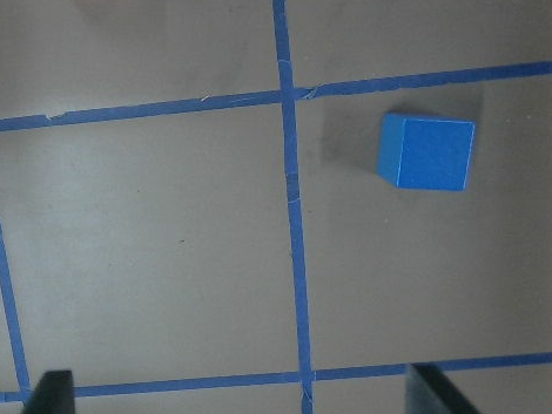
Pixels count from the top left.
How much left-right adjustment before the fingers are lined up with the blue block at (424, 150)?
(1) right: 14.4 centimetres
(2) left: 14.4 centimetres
(1)

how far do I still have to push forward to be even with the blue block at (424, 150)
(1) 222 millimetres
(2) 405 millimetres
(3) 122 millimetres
(1)

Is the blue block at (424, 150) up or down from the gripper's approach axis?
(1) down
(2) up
(2)

